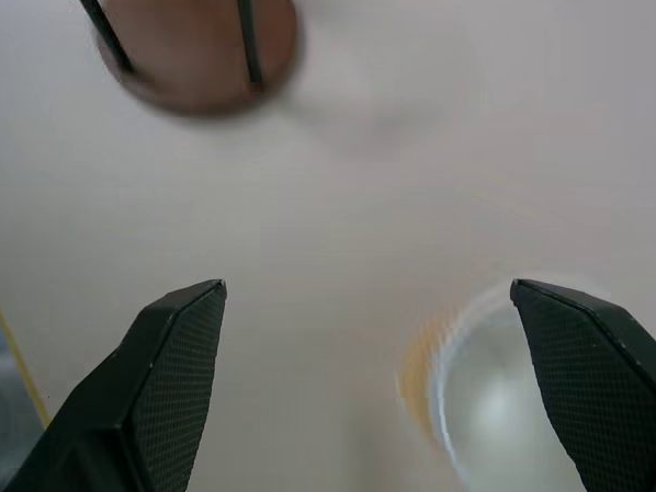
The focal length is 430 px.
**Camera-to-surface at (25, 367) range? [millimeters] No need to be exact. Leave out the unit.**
199

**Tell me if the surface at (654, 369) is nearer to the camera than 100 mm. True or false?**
true

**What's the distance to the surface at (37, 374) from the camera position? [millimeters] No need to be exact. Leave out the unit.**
199

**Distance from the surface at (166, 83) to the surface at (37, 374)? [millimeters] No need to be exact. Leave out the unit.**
151

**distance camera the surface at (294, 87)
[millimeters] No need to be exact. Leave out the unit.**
229

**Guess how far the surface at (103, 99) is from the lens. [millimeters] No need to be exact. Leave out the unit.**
218

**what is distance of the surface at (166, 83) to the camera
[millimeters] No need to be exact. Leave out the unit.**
214

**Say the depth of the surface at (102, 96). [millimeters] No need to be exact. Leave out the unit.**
218

